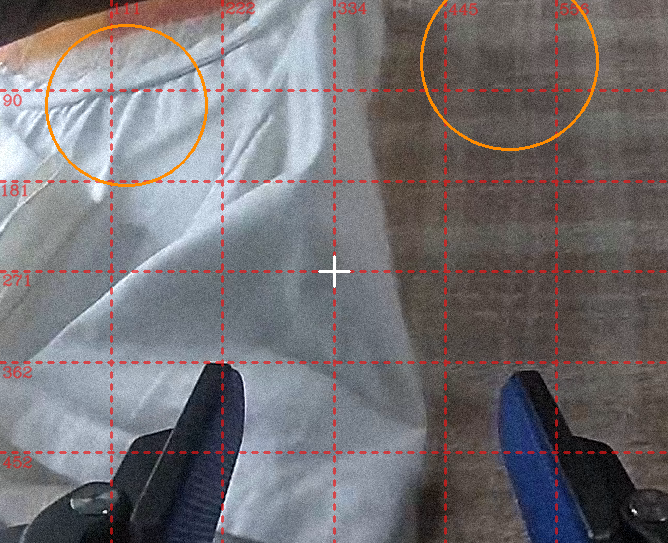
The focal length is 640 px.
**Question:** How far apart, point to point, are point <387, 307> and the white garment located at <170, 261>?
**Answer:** Straight line: 5.9 cm.

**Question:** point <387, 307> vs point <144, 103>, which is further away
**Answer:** My answer is point <144, 103>.

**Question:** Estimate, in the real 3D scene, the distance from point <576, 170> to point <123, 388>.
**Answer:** It comes to 14.5 cm.

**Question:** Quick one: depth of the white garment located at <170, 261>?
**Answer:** It's roughly 16.7 cm from the lens.

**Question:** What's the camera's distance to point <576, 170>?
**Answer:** Roughly 17.5 cm.

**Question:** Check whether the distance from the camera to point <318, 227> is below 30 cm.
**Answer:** yes

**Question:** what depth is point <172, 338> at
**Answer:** About 17.3 cm.

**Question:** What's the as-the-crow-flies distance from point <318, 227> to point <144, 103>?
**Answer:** ~13.4 cm

